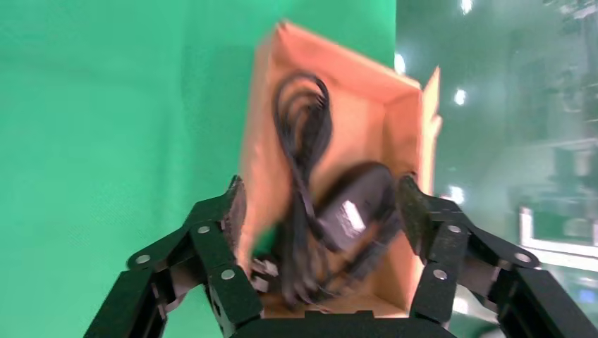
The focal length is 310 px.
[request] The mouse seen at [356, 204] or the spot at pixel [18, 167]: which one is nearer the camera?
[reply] the spot at pixel [18, 167]
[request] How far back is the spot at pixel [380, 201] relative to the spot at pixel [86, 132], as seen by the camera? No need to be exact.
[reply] 0.11 metres
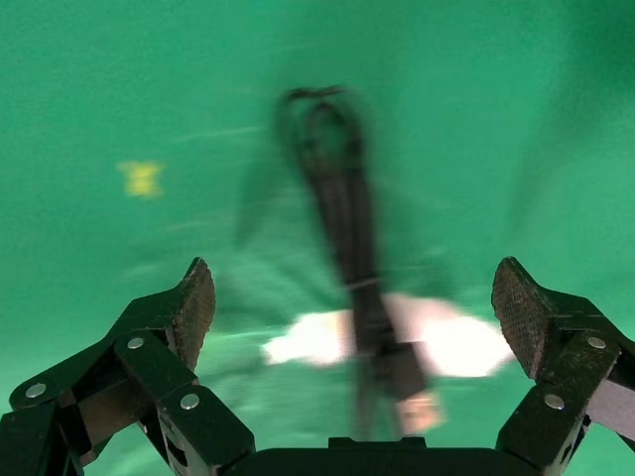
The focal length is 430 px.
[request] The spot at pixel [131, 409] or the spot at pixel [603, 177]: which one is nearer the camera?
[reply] the spot at pixel [131, 409]
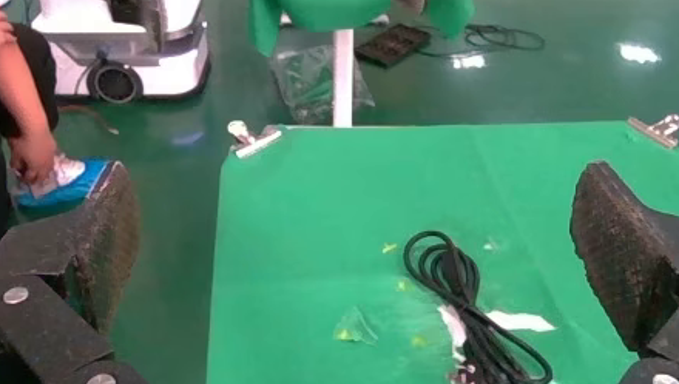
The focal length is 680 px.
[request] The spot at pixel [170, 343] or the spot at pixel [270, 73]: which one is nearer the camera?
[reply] the spot at pixel [170, 343]
